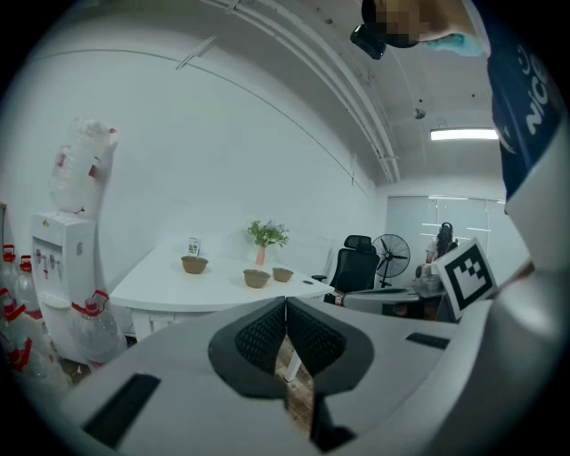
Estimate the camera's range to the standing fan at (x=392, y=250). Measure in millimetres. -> Approximately 2087 millimetres.
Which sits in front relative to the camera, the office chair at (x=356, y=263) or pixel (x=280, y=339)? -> The nearer one is pixel (x=280, y=339).
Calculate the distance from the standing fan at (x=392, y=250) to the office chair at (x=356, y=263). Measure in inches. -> 49.9 inches
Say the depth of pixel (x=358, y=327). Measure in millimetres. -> It's about 58 millimetres away.
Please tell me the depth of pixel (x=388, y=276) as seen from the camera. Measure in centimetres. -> That's 202.8 centimetres.
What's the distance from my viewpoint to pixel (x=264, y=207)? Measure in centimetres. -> I'd say 106.3 centimetres.
